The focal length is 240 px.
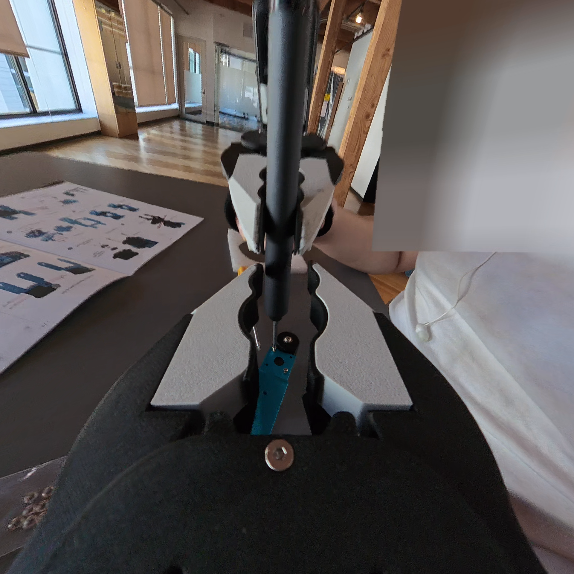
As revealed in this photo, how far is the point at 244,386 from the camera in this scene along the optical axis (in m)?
0.071

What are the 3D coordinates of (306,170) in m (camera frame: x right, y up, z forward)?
(0.014, 0.082, 0.169)

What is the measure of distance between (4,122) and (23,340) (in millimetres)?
5194

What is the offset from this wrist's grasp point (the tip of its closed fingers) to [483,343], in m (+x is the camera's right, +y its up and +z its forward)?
(0.187, -0.068, 0.075)

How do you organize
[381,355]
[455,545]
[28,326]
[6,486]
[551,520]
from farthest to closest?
[28,326] → [551,520] → [6,486] → [381,355] → [455,545]

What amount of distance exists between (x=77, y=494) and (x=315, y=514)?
4.7cm

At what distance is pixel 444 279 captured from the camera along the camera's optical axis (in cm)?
28.0

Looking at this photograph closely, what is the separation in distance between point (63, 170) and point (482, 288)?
78.4 cm

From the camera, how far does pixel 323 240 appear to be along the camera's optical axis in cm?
37.0

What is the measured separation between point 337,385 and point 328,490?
1.01 inches

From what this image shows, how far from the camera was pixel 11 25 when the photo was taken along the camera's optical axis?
10.187 ft

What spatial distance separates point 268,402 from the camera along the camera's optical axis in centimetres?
16.1

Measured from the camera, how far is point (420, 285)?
31.6 centimetres

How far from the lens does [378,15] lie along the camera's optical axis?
73.37 inches

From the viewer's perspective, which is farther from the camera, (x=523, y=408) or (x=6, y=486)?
(x=523, y=408)

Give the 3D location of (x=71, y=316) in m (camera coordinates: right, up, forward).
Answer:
(-0.218, -0.030, 0.243)

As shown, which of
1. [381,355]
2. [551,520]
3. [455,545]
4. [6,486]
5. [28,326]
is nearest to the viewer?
[455,545]

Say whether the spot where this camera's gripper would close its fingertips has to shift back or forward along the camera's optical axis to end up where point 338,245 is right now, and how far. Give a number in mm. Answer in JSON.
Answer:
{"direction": "forward", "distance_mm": 229}

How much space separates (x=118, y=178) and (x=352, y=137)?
2243mm

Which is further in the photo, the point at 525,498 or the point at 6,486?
the point at 525,498

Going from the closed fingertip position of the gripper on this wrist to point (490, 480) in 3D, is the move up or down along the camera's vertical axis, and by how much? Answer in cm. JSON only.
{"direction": "down", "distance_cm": 5.4}

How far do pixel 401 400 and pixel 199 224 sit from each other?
1.510 ft

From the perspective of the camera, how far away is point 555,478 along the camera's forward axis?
0.173 m

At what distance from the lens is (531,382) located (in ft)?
0.626

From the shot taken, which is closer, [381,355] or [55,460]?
[381,355]

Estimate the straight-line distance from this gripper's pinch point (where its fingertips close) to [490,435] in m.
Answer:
0.227

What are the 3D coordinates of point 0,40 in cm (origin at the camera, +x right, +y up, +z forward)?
(-357.4, 307.8, 300.4)
